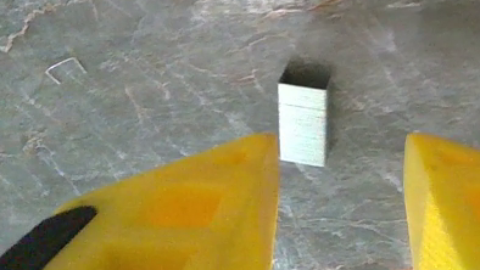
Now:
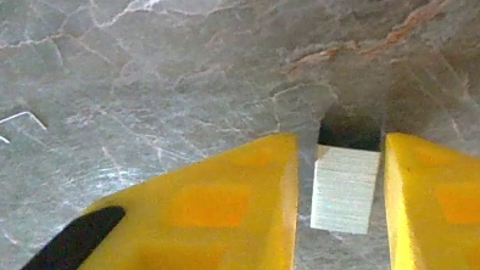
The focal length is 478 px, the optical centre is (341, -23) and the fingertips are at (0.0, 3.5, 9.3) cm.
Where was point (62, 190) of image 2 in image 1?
[97, 127]
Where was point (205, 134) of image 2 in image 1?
[200, 78]
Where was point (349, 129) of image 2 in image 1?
[306, 75]
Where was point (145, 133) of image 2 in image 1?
[156, 77]
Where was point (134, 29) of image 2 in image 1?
out of view
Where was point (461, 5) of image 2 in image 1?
out of view
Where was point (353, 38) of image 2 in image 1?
out of view
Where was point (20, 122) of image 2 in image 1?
[68, 66]
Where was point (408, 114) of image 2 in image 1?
[351, 63]
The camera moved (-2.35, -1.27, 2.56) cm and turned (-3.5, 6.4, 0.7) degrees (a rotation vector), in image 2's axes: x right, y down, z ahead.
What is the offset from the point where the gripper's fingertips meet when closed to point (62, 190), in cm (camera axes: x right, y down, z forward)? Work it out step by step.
Same point in image 1: (97, 127)
Lens distortion: small
Corrected for the turn = (97, 127) rotated by (3.5, -6.4, -0.7) degrees = (32, 108)
Parallax in y = 108 - 190 = -82 px
Pixels from centre = 108 - (-23) = 131 px
Depth = (focal length · move down - pixels from centre · move ahead) / parallax = (478 · (-1.27) - 131 · 2.56) / (-82) = (-607.06 - 335.36) / (-82) = -942.42 / (-82) = 11.5 cm
Right of the camera = (x - centre x) · depth / focal length = (62 - 341) · 11.5 / 478 = -6.7 cm
Down from the camera = (y - centre y) · depth / focal length = (190 - (-23)) · 11.5 / 478 = 5.1 cm
From the fingertips = (right, down, depth) - fingertips = (-6.7, 5.1, 11.5) - (0.0, 3.5, 9.3) = (-6.7, 1.6, 2.2) cm
Between the fingers? no
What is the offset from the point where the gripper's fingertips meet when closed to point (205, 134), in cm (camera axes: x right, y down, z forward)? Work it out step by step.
Same point in image 1: (200, 78)
Lens distortion: small
Corrected for the turn = (200, 78) rotated by (3.5, -6.4, -0.7) degrees = (143, 53)
Parallax in y = 53 - 134 = -81 px
Pixels from centre = 53 - (-23) = 76 px
Depth = (focal length · move down - pixels from centre · move ahead) / parallax = (478 · (-1.27) - 76 · 2.56) / (-81) = (-607.06 - 194.56) / (-81) = -801.62 / (-81) = 9.9 cm
Right of the camera = (x - centre x) · depth / focal length = (205 - 341) · 9.9 / 478 = -2.8 cm
Down from the camera = (y - centre y) · depth / focal length = (134 - (-23)) · 9.9 / 478 = 3.3 cm
From the fingertips = (right, down, depth) - fingertips = (-2.8, 3.3, 9.9) - (0.0, 3.5, 9.3) = (-2.8, -0.2, 0.6) cm
Between the fingers? maybe
